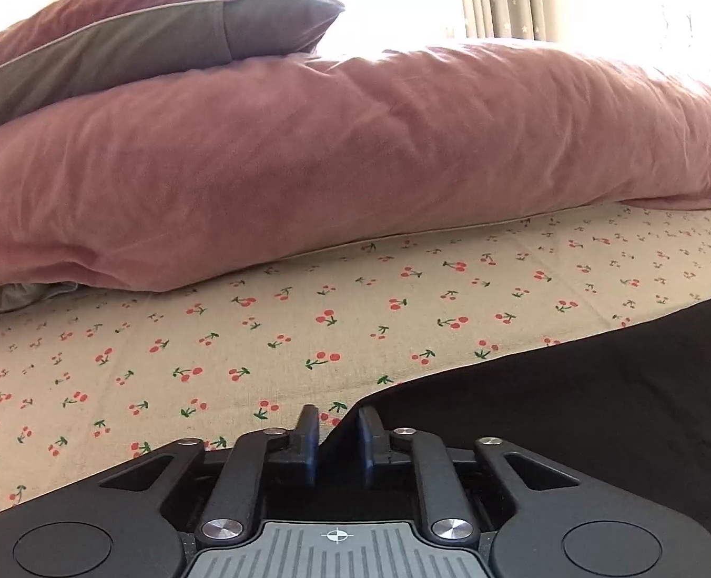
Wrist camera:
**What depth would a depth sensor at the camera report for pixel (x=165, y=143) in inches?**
9.2 in

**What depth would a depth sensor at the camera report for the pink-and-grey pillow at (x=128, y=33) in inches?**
10.5 in

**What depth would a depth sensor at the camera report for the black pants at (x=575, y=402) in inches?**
5.9 in

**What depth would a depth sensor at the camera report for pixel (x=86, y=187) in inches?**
9.1 in

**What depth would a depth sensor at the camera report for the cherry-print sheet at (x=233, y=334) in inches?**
9.0 in

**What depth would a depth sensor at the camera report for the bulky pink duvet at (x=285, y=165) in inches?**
9.7 in

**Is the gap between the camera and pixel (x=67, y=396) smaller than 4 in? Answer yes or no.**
no

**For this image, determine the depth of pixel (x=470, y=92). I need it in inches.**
10.6 in

